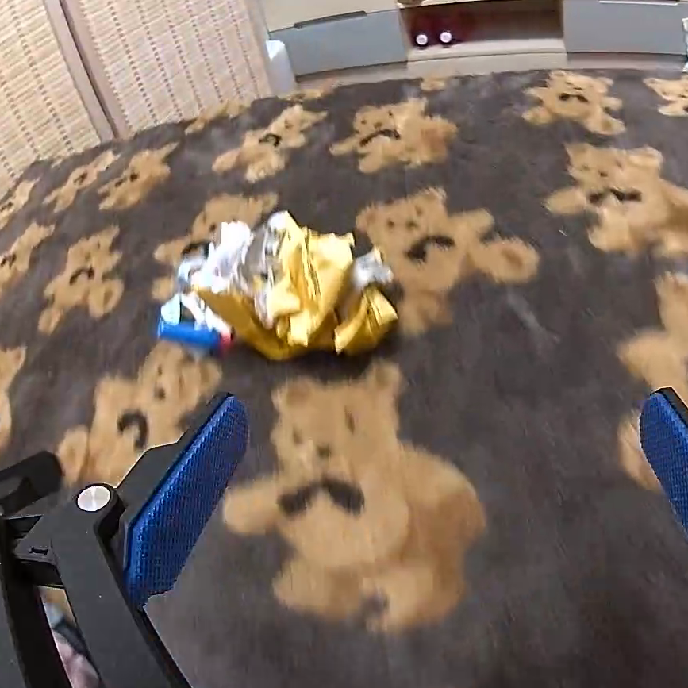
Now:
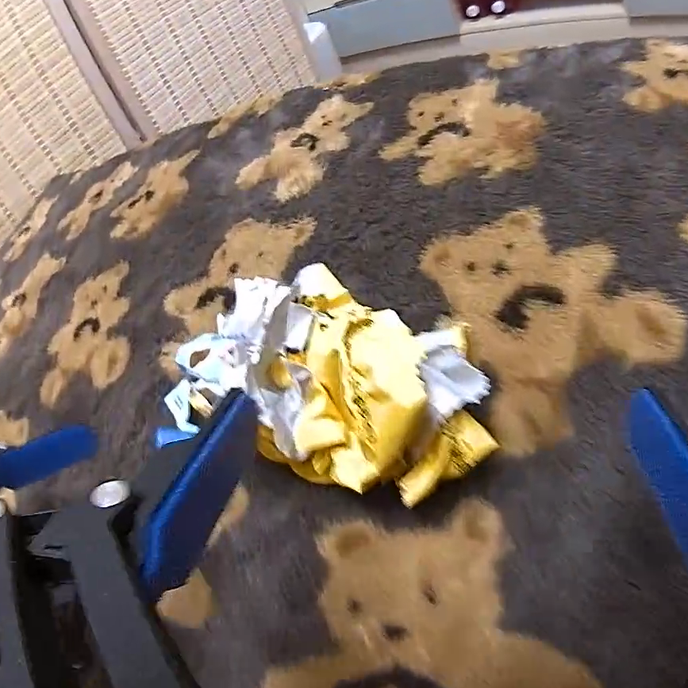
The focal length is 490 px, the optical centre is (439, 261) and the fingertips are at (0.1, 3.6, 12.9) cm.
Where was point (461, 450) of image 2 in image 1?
[373, 311]
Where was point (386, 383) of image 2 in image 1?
[330, 256]
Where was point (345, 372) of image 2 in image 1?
[304, 257]
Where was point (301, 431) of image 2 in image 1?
[271, 302]
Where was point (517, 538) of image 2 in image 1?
[412, 383]
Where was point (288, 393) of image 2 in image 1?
[262, 284]
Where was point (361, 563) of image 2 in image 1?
[303, 408]
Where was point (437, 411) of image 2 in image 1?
[360, 279]
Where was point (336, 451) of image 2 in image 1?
[293, 316]
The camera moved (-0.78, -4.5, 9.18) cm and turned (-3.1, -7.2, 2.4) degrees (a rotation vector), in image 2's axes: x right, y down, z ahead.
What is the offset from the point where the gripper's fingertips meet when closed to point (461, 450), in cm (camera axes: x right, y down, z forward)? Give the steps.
Match in image 1: (373, 311)
Lens distortion: small
Without the rotation = (373, 311) rotated by (3.1, 7.2, -2.4) degrees = (437, 285)
Disparity in y = 285 - 450 = -165 px
Pixels from centre = 285 - 261 = 24 px
Depth = (focal length * move down - pixels from centre * move ahead) / disparity = (490 * (-4.5) - 24 * 9.18) / (-165) = (-2205 - 220.32) / (-165) = -2425.32 / (-165) = 14.7 cm
Right of the camera ~ 0.7 cm
Down from the camera ~ 6.0 cm
Offset = (right, down, depth) - fingertips = (0.7, 6.0, 14.7) - (0.1, 3.6, 12.9) = (0.6, 2.4, 1.8) cm
Would closing now pinch that exact spot? no
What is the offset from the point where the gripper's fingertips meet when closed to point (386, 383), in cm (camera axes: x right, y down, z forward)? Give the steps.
Match in image 1: (330, 256)
Lens distortion: small
Without the rotation = (330, 256) rotated by (3.1, 7.2, -2.4) degrees = (392, 233)
Disparity in y = 233 - 383 = -150 px
Pixels from centre = 233 - 261 = -28 px
Depth = (focal length * move down - pixels from centre * move ahead) / disparity = (490 * (-4.5) - (-28) * 9.18) / (-150) = (-2205 - (-257.04)) / (-150) = -1947.96 / (-150) = 13.0 cm
Right of the camera = (x - centre x) * depth / focal length = (386 - 439) * 13.0 / 490 = -1.4 cm
Down from the camera = (y - centre y) * depth / focal length = (383 - 261) * 13.0 / 490 = 3.2 cm
Offset = (right, down, depth) - fingertips = (-1.4, 3.2, 13.0) - (0.1, 3.6, 12.9) = (-1.5, -0.4, 0.1) cm
Would closing now pinch that exact spot? yes
